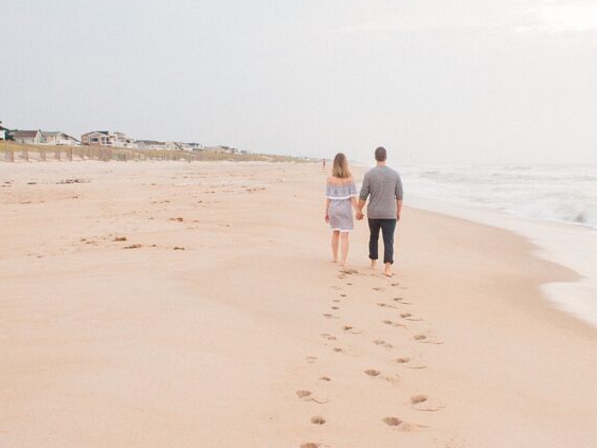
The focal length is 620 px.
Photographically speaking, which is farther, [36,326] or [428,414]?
[36,326]

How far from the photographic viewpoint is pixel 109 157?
70.4 meters

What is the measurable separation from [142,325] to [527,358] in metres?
3.16

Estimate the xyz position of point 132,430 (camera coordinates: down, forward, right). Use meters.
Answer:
(1.04, 3.25, -0.82)

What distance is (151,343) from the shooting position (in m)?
4.59

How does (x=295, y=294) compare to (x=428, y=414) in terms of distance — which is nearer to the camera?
(x=428, y=414)

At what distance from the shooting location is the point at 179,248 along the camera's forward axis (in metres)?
9.24

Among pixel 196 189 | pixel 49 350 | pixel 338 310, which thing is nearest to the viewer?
pixel 49 350

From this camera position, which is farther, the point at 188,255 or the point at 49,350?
the point at 188,255

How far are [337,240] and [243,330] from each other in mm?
4112

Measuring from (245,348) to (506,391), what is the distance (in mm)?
1915

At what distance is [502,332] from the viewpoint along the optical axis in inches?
233

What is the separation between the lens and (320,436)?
131 inches

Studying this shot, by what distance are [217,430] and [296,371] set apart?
3.59 ft

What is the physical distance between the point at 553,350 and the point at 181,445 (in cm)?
363

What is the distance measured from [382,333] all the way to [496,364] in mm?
1153

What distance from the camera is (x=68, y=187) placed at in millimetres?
24589

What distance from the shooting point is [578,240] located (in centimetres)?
1409

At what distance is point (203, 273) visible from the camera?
7279mm

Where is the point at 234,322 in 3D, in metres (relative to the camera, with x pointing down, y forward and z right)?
(0.84, 5.36, -0.53)

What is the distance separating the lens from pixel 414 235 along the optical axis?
533 inches

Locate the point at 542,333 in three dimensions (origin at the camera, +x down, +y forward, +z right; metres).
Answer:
(1.10, 6.00, 2.46)

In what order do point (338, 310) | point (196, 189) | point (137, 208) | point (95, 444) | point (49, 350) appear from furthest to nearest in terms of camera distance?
point (196, 189), point (137, 208), point (338, 310), point (49, 350), point (95, 444)
